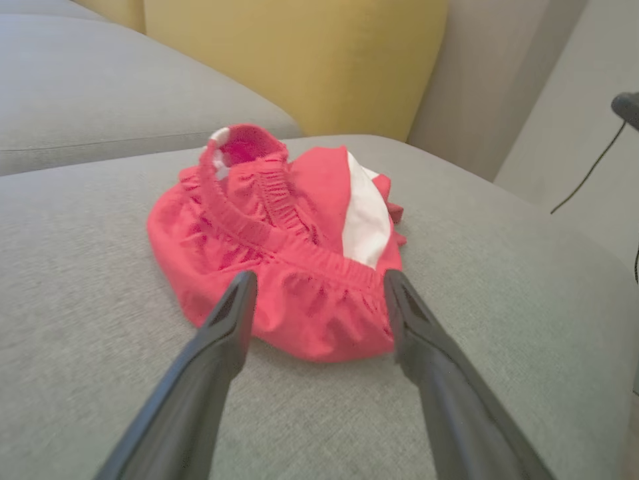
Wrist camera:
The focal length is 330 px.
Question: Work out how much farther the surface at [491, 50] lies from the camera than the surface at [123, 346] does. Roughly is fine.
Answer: roughly 57 cm

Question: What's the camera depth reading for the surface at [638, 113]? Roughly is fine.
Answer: roughly 16 cm

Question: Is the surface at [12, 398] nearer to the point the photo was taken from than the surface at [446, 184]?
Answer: yes

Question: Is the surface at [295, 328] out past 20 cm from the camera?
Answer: no

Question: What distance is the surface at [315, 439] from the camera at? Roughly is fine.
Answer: roughly 15 cm

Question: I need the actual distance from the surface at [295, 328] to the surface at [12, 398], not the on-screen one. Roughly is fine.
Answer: roughly 12 cm

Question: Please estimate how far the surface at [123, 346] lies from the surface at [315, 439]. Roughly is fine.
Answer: roughly 10 cm

